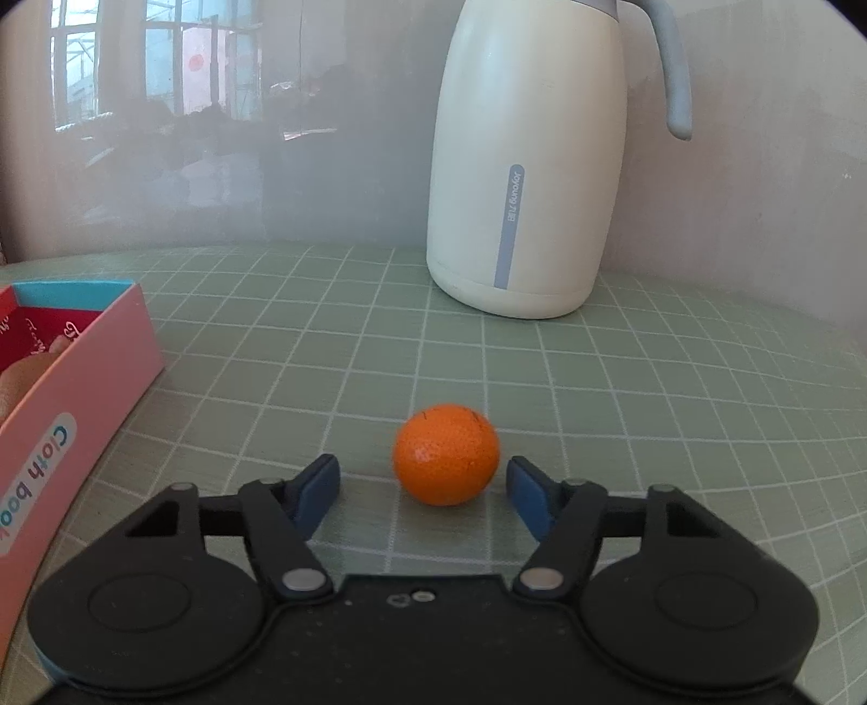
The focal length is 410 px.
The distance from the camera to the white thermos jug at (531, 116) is 18.2 cm.
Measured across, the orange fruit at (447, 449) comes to 3.8 cm.
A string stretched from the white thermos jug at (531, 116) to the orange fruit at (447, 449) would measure 17.8 cm.
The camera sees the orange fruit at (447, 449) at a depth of 13.2 cm.
